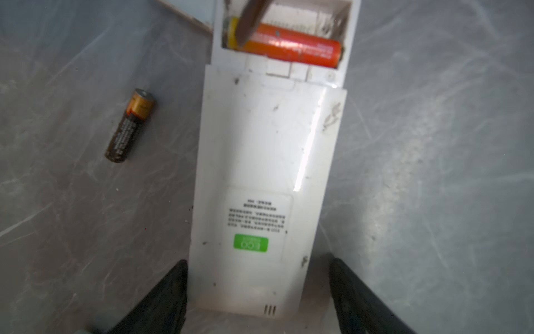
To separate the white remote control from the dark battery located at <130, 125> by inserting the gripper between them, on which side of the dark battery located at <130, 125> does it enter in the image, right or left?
Right.

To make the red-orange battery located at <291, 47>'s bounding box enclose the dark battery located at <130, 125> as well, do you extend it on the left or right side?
Left.

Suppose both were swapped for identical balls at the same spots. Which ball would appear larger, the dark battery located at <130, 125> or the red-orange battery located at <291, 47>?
The red-orange battery.

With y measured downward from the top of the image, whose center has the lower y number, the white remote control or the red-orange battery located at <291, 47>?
The red-orange battery.

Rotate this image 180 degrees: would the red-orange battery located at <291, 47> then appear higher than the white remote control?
No.

